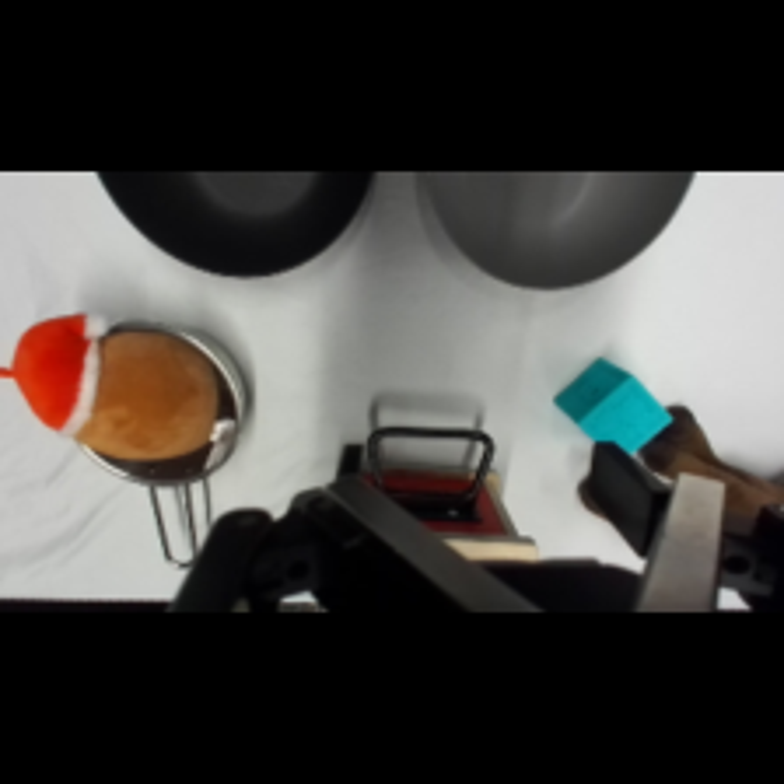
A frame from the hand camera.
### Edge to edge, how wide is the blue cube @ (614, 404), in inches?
2 in

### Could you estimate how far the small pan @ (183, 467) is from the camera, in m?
0.35 m

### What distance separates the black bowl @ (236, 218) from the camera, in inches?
13 in

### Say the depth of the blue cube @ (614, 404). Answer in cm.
33 cm

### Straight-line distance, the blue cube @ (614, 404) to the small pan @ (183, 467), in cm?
35 cm

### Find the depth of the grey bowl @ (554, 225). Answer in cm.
33 cm

